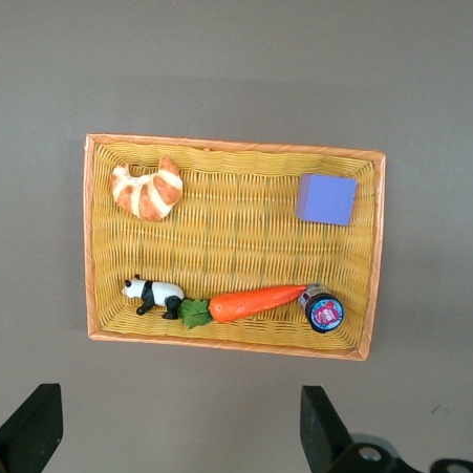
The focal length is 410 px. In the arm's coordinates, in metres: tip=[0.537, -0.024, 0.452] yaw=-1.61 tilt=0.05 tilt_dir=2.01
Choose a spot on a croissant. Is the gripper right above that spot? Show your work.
Croissant: at (148, 196)
Spot straight below the gripper: (214, 264)
Gap right in the picture ~ -0.087 m
Gap up in the picture ~ 0.101 m
Picture right, in the arm's axes = (cos(yaw), sin(yaw)) = (cos(-1.61), sin(-1.61)) = (-0.039, -0.999)
Picture up, in the arm's axes = (-sin(yaw), cos(yaw)) = (0.999, -0.039)
Move = gap right * picture right + gap up * picture up = -0.087 * (-0.039, -0.999) + 0.101 * (0.999, -0.039) = (0.104, 0.083) m
New position = tip + move = (0.537, -0.024) + (0.104, 0.083) = (0.641, 0.059) m
Length of the move = sqrt(0.104**2 + 0.083**2) = 0.133 m
Lined up (within 0.02 m)? 0.133 >= 0.02, so no
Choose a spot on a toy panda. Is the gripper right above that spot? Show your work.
Toy panda: at (155, 293)
Spot straight below the gripper: (214, 264)
Gap right in the picture ~ -0.085 m
Gap up in the picture ~ -0.038 m
Picture right, in the arm's axes = (cos(yaw), sin(yaw)) = (cos(-1.61), sin(-1.61)) = (-0.039, -0.999)
Picture up, in the arm's axes = (-sin(yaw), cos(yaw)) = (0.999, -0.039)
Move = gap right * picture right + gap up * picture up = -0.085 * (-0.039, -0.999) + (-0.038) * (0.999, -0.039) = (-0.035, 0.086) m
New position = tip + move = (0.537, -0.024) + (-0.035, 0.086) = (0.502, 0.062) m
Length of the move = sqrt((-0.035)**2 + 0.086**2) = 0.093 m
Lined up (within 0.02 m)? 0.093 >= 0.02, so no
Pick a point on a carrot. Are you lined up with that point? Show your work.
Carrot: at (230, 306)
Spot straight below the gripper: (214, 264)
Gap right in the picture ~ 0.023 m
Gap up in the picture ~ -0.058 m
Picture right, in the arm's axes = (cos(yaw), sin(yaw)) = (cos(-1.61), sin(-1.61)) = (-0.039, -0.999)
Picture up, in the arm's axes = (-sin(yaw), cos(yaw)) = (0.999, -0.039)
Move = gap right * picture right + gap up * picture up = 0.023 * (-0.039, -0.999) + (-0.058) * (0.999, -0.039) = (-0.059, -0.021) m
New position = tip + move = (0.537, -0.024) + (-0.059, -0.021) = (0.478, -0.045) m
Length of the move = sqrt((-0.059)**2 + (-0.021)**2) = 0.063 m
Lined up (within 0.02 m)? 0.063 >= 0.02, so no
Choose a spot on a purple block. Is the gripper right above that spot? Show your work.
Purple block: at (325, 198)
Spot straight below the gripper: (214, 264)
Gap right in the picture ~ 0.148 m
Gap up in the picture ~ 0.093 m
Picture right, in the arm's axes = (cos(yaw), sin(yaw)) = (cos(-1.61), sin(-1.61)) = (-0.039, -0.999)
Picture up, in the arm's axes = (-sin(yaw), cos(yaw)) = (0.999, -0.039)
Move = gap right * picture right + gap up * picture up = 0.148 * (-0.039, -0.999) + 0.093 * (0.999, -0.039) = (0.087, -0.151) m
New position = tip + move = (0.537, -0.024) + (0.087, -0.151) = (0.624, -0.175) m
Length of the move = sqrt(0.087**2 + (-0.151)**2) = 0.174 m
Lined up (within 0.02 m)? 0.174 >= 0.02, so no
